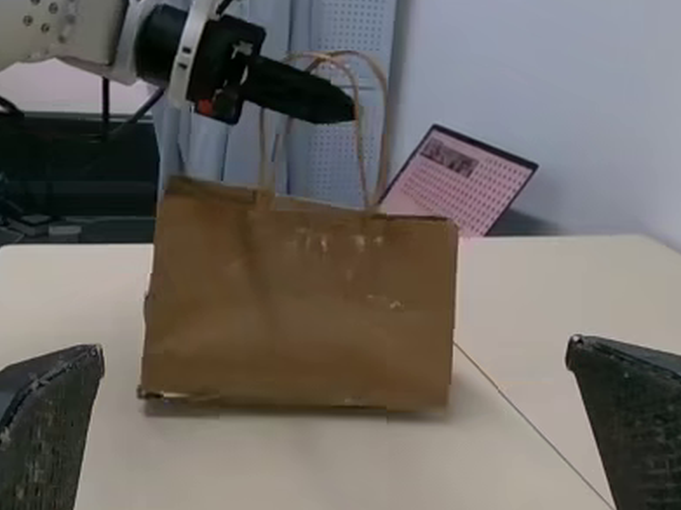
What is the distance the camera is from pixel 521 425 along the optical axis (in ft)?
1.46

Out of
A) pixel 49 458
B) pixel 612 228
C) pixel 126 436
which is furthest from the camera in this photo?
pixel 612 228

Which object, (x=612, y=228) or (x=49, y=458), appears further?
(x=612, y=228)

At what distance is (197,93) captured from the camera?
1.391ft

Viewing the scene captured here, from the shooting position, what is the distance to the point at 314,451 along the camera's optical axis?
39.3 cm

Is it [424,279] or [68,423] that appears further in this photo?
[424,279]

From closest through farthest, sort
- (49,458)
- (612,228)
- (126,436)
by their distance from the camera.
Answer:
1. (49,458)
2. (126,436)
3. (612,228)

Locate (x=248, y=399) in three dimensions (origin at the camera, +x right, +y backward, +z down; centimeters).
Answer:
(-5.8, -42.0, 9.0)

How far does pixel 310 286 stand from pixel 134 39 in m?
0.18

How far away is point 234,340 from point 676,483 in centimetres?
35.6

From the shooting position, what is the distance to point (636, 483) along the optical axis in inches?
3.41

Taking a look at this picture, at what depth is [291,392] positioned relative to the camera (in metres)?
0.42

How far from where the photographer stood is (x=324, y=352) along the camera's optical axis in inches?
16.97

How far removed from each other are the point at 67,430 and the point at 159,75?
0.38 meters

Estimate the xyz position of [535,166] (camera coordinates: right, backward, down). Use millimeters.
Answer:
(266, -989, -121)

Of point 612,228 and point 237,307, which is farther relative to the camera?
point 612,228

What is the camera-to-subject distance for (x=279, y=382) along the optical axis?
42.3 centimetres

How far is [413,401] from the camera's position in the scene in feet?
1.45

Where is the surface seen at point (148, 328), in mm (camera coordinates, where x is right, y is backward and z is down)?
(-118, -410, 45)

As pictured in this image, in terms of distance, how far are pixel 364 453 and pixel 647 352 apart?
325 mm

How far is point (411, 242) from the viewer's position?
17.31 inches

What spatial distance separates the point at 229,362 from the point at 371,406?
96 millimetres

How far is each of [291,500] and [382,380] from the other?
0.11m
